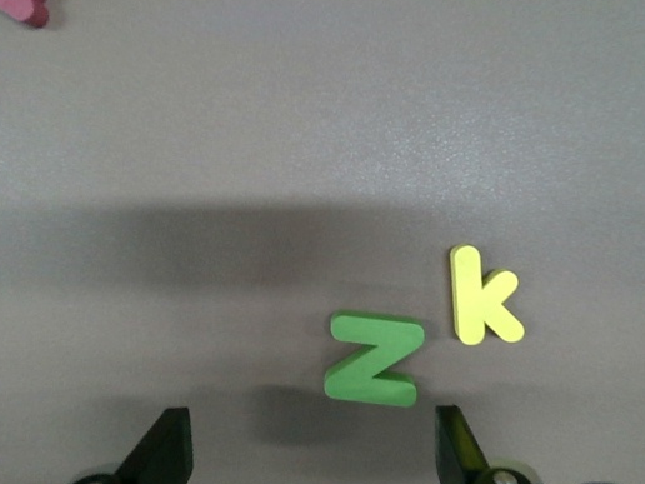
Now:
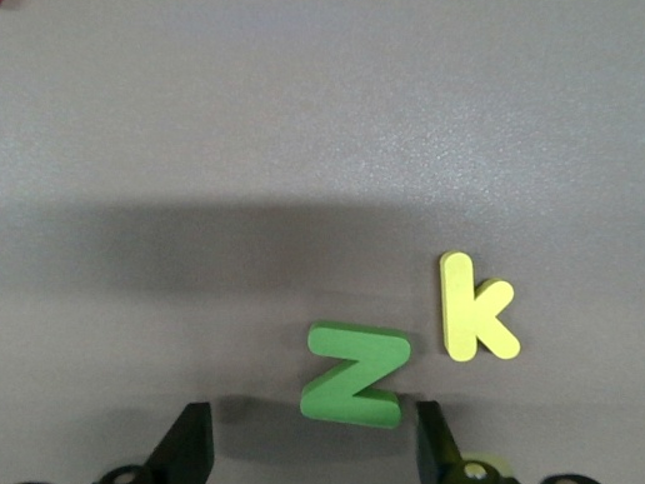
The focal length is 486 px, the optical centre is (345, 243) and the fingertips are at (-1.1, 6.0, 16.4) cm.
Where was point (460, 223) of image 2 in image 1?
[468, 219]
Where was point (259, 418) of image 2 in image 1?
[285, 400]
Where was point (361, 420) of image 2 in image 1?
[380, 400]
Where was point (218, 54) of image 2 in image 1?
[244, 66]
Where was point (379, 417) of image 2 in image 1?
[396, 396]
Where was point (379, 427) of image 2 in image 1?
[396, 405]
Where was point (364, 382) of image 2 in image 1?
[383, 365]
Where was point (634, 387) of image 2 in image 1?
[629, 367]
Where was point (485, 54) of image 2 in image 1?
[489, 64]
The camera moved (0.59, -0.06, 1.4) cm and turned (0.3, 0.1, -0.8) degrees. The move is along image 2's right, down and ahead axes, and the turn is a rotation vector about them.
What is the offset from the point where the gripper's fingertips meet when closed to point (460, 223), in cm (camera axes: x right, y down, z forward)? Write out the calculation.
Match in image 1: (468, 219)
Lens distortion: small
Without the rotation = (468, 219) rotated by (-0.3, -0.1, 0.8) degrees = (467, 223)
Parallax in x = 467 - 460 = 7 px, too small to triangulate
Estimated depth ≈ 15.0 cm
Right of the camera = (x - centre x) × depth / focal length = (460 - 345) × 15.0 / 486 = 3.5 cm
Down from the camera = (y - centre y) × depth / focal length = (223 - 243) × 15.0 / 486 = -0.6 cm
Offset = (right, down, depth) - fingertips = (3.5, -0.6, 15.0) - (-1.1, 6.0, 16.4) = (4.6, -6.6, -1.4) cm
Between the fingers? no
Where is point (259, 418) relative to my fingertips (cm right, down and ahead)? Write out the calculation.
Match in image 1: (285, 400)
Lens distortion: small
Without the rotation = (285, 400) rotated by (-0.3, -0.1, 0.8) degrees = (282, 402)
Parallax in x = 282 - 259 = 23 px
Pixels from centre = 282 - 345 = -63 px
Depth = (focal length × move right - pixels from centre × move ahead) / parallax = (486 × 0.59 - (-63) × 1.4) / 23 = (286.74 - (-88.2)) / 23 = 374.94 / 23 = 16.3 cm
Right of the camera = (x - centre x) × depth / focal length = (259 - 345) × 16.3 / 486 = -2.9 cm
Down from the camera = (y - centre y) × depth / focal length = (418 - 243) × 16.3 / 486 = 5.9 cm
Offset = (right, down, depth) - fingertips = (-2.9, 5.9, 16.3) - (-1.1, 6.0, 16.4) = (-1.8, -0.1, -0.1) cm
Between the fingers? yes
